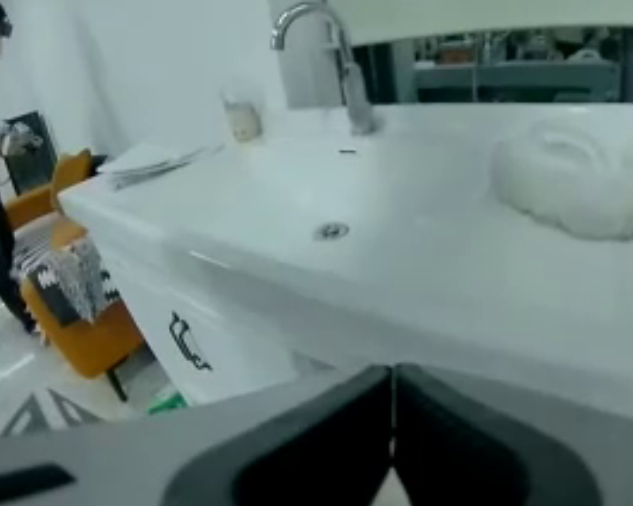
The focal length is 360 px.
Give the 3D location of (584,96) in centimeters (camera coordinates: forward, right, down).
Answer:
(94.6, 92.3, -52.5)

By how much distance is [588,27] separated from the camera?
474 mm

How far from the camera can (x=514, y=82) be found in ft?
3.52

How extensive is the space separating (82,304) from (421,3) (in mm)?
1274

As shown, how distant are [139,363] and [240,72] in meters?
1.17

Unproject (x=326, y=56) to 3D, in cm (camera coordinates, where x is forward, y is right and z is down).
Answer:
(90.7, 1.0, -54.3)

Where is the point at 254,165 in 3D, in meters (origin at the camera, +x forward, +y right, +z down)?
(0.768, -0.137, -0.183)

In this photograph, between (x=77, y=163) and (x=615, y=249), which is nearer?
(x=615, y=249)

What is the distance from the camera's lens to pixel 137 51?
3.776 feet

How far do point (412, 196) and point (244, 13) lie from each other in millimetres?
660

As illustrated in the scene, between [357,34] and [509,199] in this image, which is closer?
[509,199]

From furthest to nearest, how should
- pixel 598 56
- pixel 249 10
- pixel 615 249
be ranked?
pixel 598 56 > pixel 249 10 > pixel 615 249

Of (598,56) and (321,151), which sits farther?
(598,56)

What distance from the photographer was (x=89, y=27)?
1.32 meters

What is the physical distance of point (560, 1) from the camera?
480 mm

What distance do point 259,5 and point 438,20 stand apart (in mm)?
428

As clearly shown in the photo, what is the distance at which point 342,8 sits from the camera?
799 mm

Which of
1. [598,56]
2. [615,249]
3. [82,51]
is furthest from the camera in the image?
[82,51]

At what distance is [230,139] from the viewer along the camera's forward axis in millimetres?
946

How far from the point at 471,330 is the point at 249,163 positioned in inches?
26.62

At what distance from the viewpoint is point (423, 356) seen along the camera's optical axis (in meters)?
0.23

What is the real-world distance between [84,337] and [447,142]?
4.165 ft

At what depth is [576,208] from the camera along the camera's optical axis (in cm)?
26.2
